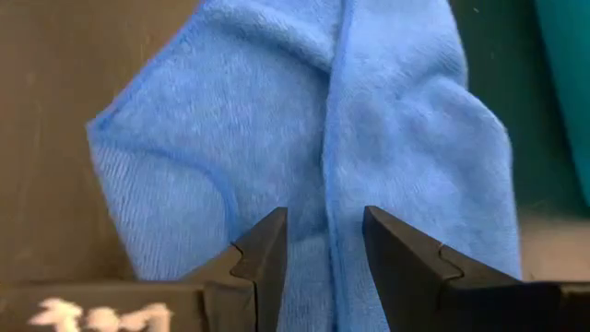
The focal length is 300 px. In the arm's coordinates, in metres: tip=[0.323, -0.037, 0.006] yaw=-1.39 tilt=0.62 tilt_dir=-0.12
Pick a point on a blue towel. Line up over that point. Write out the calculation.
Blue towel: at (300, 109)
Where the gripper would land: (325, 218)
Error right in the image ≈ -0.009 m
Error up in the image ≈ 0.043 m
Image right, in the arm's axes = (cos(yaw), sin(yaw)) = (cos(-1.39), sin(-1.39)) = (0.180, -0.984)
Image up, in the arm's axes = (-sin(yaw), cos(yaw)) = (0.984, 0.180)
Move = error right × image right + error up × image up = -0.009 × (0.180, -0.984) + 0.043 × (0.984, 0.180) = (0.041, 0.017) m
Goal = tip + move = (0.323, -0.037) + (0.041, 0.017) = (0.364, -0.020) m
Distance to move = √(0.041² + 0.017²) = 0.044 m
Already lined up (within 0.02 m)? 0.044 ≥ 0.02, so no
